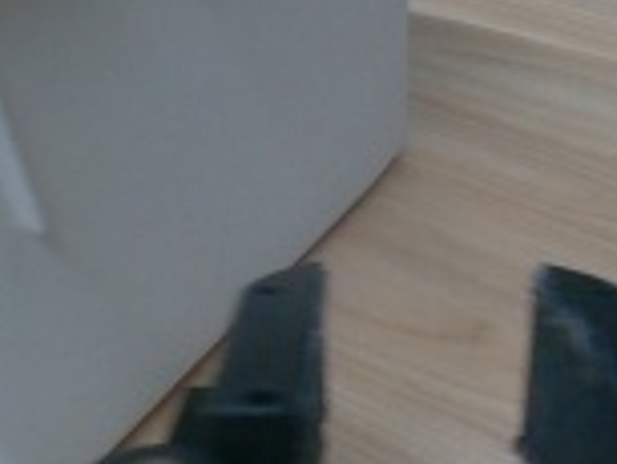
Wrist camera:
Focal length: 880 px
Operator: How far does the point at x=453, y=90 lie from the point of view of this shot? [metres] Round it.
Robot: 0.28
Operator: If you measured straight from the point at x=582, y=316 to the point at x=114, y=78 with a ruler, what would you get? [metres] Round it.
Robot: 0.09
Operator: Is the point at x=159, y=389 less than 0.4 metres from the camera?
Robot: yep
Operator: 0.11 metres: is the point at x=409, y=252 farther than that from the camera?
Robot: yep
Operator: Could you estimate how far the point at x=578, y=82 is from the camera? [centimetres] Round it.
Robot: 28
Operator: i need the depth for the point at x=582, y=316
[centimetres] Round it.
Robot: 9
